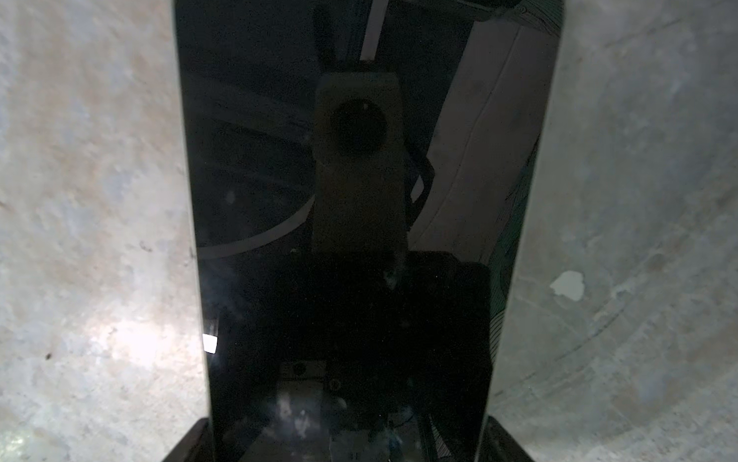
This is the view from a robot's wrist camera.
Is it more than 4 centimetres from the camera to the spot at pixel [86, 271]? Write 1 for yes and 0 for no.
1
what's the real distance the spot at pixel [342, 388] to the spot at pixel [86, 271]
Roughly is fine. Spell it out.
Seven centimetres.
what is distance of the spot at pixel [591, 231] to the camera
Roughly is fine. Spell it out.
Eight centimetres.
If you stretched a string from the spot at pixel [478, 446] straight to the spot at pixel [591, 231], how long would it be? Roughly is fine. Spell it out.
Six centimetres.
